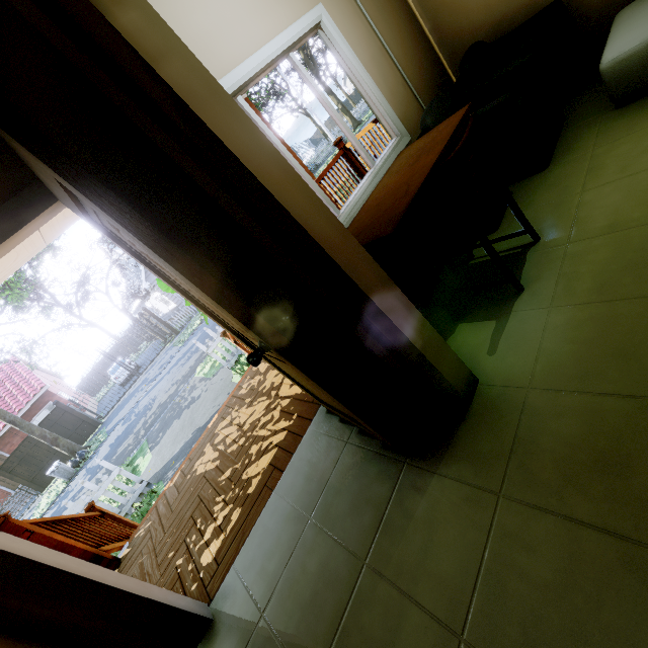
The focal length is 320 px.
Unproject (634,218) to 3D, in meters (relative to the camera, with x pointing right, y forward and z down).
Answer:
(1.64, 1.72, -0.56)

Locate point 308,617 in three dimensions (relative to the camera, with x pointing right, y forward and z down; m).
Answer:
(-0.08, 1.55, 1.40)

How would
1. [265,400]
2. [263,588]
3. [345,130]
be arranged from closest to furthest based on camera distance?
[263,588], [345,130], [265,400]

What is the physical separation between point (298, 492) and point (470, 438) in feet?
3.95

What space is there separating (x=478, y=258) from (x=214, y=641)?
2972 mm

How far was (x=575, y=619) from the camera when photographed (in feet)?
3.16

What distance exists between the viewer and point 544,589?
1050mm

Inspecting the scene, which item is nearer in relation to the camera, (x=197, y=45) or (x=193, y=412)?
(x=197, y=45)

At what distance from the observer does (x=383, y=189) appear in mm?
2457

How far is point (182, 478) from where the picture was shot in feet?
11.9

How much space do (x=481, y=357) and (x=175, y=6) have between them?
2978 millimetres

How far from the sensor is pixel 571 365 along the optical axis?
1451 mm

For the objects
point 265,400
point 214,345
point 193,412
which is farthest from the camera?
point 193,412

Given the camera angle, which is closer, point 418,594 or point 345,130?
point 418,594

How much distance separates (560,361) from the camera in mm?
1495

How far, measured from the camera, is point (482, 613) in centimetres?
112

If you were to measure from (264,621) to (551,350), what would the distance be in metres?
2.01

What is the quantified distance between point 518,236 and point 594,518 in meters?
1.69

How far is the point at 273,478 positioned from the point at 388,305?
175 cm

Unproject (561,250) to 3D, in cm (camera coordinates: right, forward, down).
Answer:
(141, 192, -44)

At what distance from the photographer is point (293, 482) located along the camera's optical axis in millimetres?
2260

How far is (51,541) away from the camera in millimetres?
3053
